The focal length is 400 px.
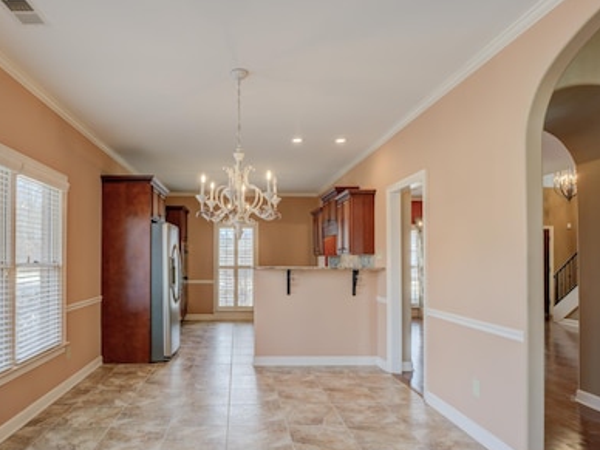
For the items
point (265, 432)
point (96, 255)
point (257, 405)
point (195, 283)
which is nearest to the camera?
point (265, 432)

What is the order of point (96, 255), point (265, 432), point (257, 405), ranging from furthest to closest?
point (96, 255)
point (257, 405)
point (265, 432)

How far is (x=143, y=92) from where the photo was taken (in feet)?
11.4

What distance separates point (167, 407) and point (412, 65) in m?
3.48

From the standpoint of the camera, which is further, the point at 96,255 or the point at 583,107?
the point at 96,255

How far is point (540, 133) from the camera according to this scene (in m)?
2.78

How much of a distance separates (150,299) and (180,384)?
128 cm

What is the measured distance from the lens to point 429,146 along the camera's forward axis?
4.02 metres

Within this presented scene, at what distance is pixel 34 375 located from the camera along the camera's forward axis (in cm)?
310

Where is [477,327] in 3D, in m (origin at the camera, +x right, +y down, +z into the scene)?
(1.27, 0.77, 3.16)

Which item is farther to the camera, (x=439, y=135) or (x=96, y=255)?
(x=96, y=255)

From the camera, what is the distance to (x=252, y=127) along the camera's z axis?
4586 mm

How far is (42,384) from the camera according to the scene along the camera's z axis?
323cm

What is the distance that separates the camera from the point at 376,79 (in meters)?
3.50

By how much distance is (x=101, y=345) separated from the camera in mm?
4756

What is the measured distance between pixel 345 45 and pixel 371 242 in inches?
118

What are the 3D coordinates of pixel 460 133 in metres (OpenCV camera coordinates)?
(1.22, -0.70, 3.46)

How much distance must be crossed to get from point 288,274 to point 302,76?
2558 millimetres

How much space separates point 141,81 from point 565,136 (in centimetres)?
381

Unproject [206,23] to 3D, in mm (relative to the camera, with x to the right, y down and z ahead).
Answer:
(-593, -1224, 2514)

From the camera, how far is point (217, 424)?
3116 millimetres

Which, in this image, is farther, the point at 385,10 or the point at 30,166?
the point at 30,166

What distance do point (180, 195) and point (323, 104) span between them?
5.63 metres
